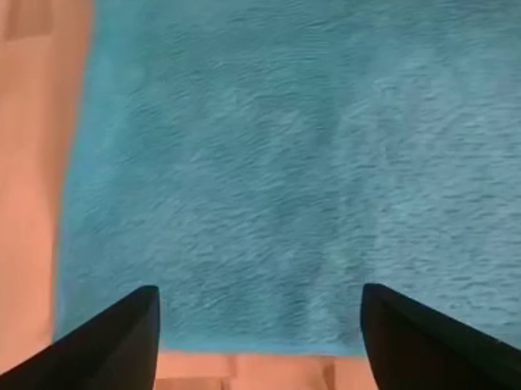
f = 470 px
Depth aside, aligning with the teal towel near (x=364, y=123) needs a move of 2.2 inches to the right and 0.9 inches up.
